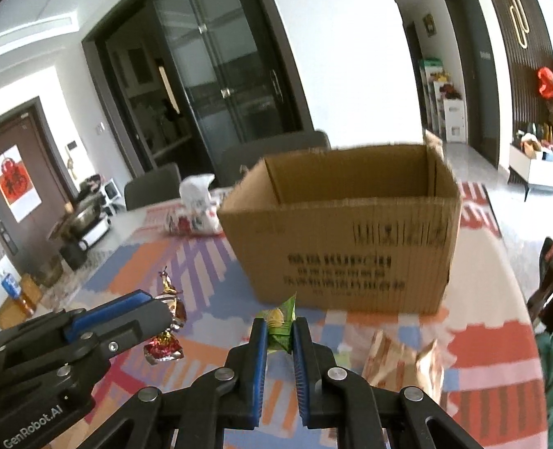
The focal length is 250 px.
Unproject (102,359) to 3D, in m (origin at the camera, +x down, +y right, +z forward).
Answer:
(0.052, -0.072, 0.074)

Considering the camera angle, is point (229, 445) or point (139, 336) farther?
point (229, 445)

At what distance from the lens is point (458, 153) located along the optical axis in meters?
2.354

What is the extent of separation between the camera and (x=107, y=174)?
6.442 ft

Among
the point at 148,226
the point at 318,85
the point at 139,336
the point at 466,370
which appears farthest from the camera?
the point at 318,85

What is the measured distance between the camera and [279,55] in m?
1.187

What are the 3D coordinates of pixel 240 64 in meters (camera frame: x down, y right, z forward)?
(-0.988, -0.217, 1.317)

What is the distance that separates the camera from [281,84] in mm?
1319

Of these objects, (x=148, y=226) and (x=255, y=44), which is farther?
(x=255, y=44)

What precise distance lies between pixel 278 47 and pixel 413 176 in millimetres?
1242

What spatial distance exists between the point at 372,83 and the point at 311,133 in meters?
0.725

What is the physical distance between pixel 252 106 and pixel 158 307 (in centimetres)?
156.1

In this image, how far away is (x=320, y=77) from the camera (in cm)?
115.2

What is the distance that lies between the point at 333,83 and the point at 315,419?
54.49 inches

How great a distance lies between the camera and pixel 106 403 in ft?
0.750

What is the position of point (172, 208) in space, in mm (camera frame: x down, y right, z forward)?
(-56, -325, 748)

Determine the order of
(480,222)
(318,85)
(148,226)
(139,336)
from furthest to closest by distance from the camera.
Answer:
(318,85), (148,226), (480,222), (139,336)

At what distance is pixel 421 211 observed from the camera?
0.561 feet

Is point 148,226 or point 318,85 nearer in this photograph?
point 148,226

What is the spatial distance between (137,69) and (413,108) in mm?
2720

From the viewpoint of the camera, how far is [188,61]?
4.459 feet

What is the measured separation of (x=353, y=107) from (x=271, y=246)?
1.216 meters

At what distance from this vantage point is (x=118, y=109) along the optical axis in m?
1.679
